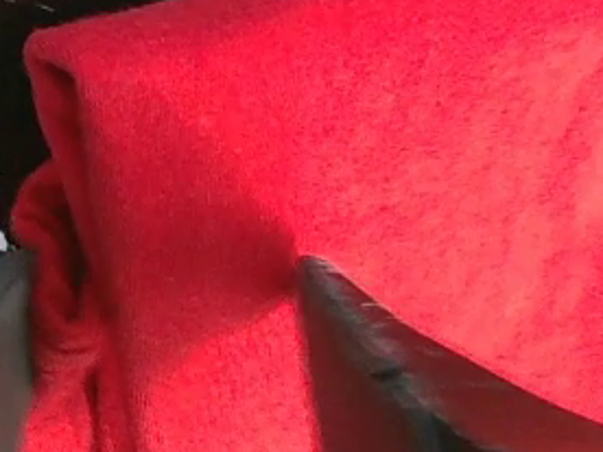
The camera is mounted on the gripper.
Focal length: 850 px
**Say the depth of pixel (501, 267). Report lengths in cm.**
19.3 centimeters

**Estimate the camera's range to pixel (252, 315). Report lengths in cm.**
15.3 centimeters

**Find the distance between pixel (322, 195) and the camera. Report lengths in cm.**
15.1 centimeters

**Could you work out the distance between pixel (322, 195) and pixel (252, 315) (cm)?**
2.5 centimeters

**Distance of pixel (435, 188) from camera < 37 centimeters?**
yes

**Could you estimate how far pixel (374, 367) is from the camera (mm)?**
101 millimeters

